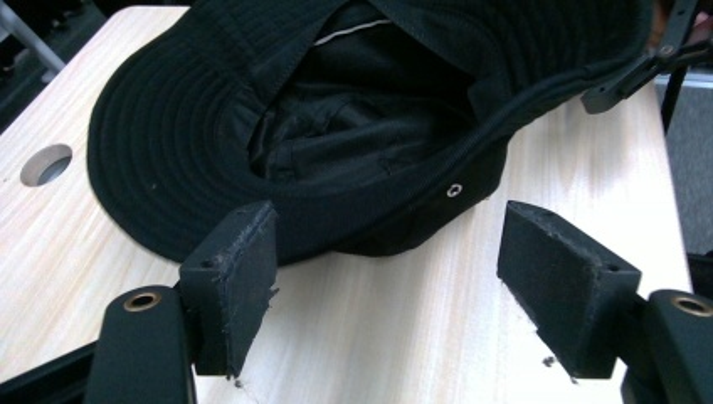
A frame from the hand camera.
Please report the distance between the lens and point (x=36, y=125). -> ~375 mm
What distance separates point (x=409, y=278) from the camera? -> ~240 mm
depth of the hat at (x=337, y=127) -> ~301 mm
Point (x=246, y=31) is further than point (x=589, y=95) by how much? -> ~57 mm
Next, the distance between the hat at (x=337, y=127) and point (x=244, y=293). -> ~237 mm
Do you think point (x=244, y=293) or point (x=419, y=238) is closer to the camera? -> point (x=244, y=293)
